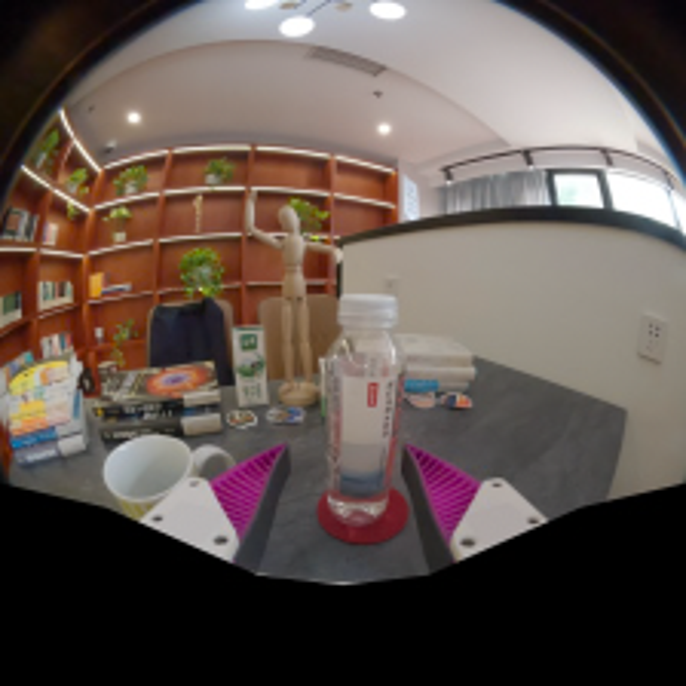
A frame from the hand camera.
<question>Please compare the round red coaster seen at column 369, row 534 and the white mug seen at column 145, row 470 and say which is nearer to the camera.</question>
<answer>The white mug</answer>
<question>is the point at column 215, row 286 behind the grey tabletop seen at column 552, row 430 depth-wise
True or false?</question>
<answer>True</answer>
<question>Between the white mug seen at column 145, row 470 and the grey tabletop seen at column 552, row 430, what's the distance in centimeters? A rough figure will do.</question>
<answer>51cm</answer>
